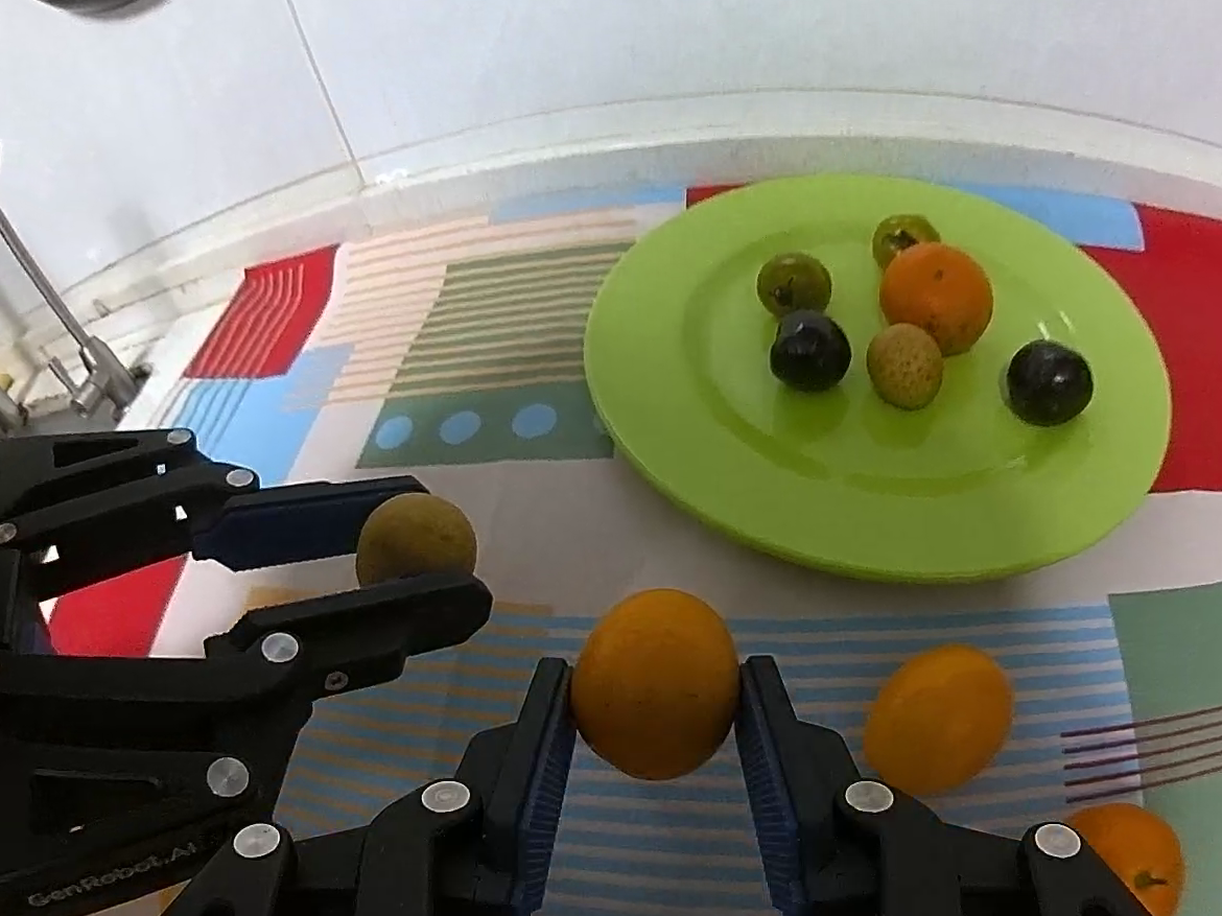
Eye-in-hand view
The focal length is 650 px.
With a depth crop keeping only points farther than some threshold, which of the smaller orange at pixel x=933, y=285 or the bigger orange at pixel x=654, y=686 could be kept while the other is removed?
the smaller orange
If the bigger orange at pixel x=654, y=686 were shoved straight away from the smaller orange at pixel x=933, y=285, which way would it slide in the camera's view, left or right?
left
If an outpainting tool extended the scene outward past the smaller orange at pixel x=933, y=285, away from the bigger orange at pixel x=654, y=686, which border would grow, right or left?
right
